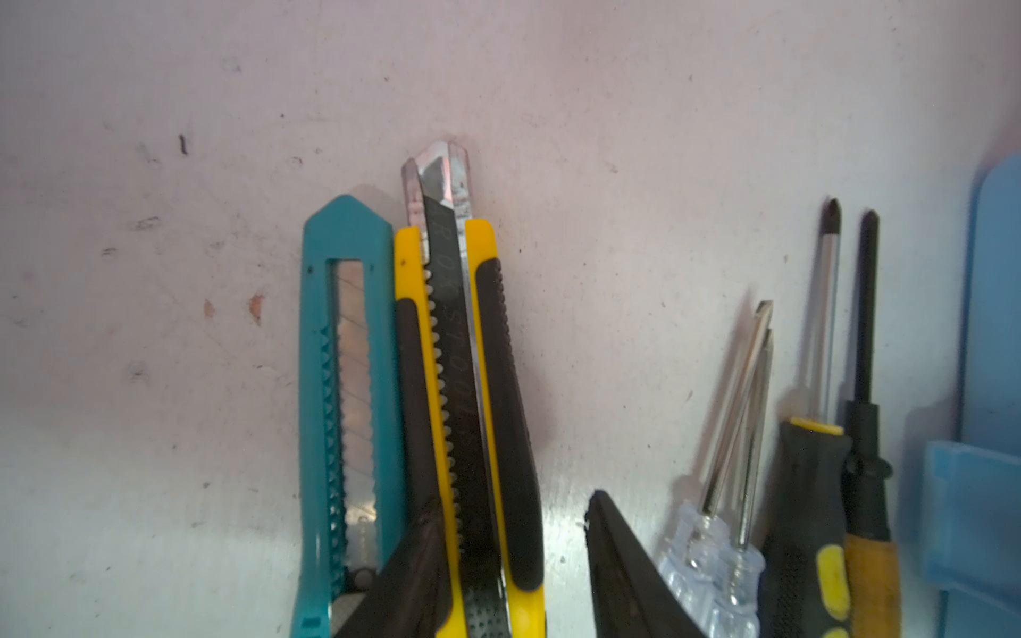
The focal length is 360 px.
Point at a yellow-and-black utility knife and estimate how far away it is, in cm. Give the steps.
Position in the image: (459, 379)
Endpoints: (402, 400), (518, 386)
Apparent size = sqrt((518 - 402)**2 + (400 - 386)**2) = 117 px
Real size ~ 3.3 cm
Distance from the camera = focal length * real size / apparent size = 360 * 3.3 / 117 = 10.2 cm
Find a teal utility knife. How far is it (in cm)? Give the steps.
Position in the image: (349, 400)
Endpoints: (299, 416), (400, 419)
Apparent size = sqrt((400 - 299)**2 + (419 - 416)**2) = 101 px
Real size ~ 2.8 cm
Distance from the camera = focal length * real size / apparent size = 360 * 2.8 / 101 = 10.0 cm
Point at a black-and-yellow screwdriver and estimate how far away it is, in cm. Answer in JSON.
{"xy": [803, 588], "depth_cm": 11.2}
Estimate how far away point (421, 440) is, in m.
0.100
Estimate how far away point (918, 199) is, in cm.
13.7
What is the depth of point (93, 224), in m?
0.097
